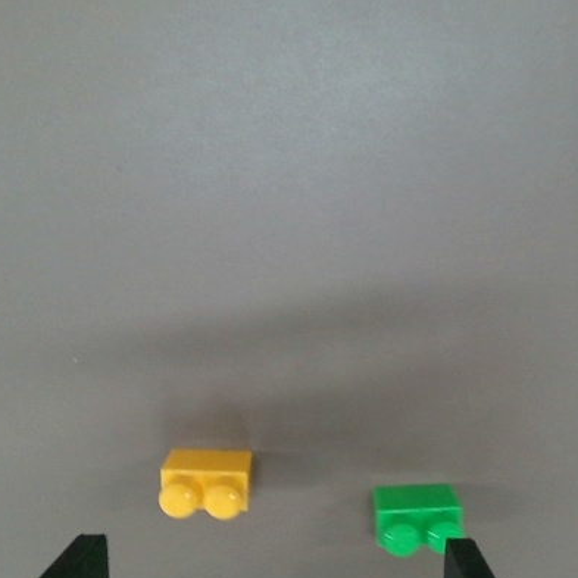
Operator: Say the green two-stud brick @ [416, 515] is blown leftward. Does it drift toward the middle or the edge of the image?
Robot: The middle.
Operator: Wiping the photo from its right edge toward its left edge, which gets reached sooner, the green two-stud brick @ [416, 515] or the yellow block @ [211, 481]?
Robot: The green two-stud brick.
